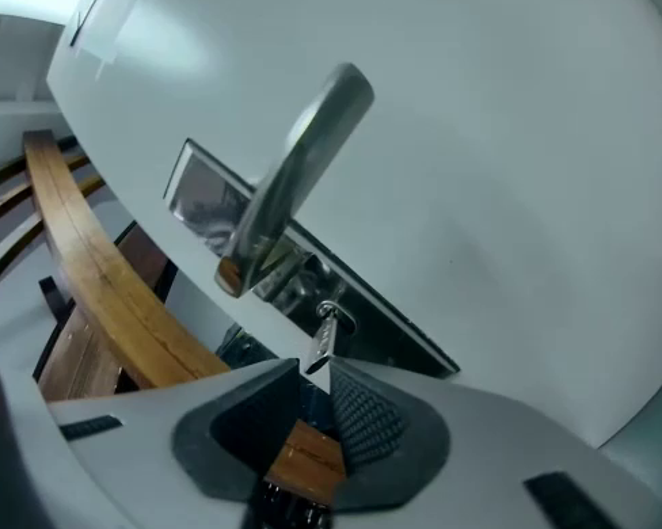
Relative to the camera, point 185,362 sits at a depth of 14.3 in.
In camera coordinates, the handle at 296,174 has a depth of 3.3 in.
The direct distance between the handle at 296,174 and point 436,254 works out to 4.6 in.
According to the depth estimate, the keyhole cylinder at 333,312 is 6.6 in from the camera.
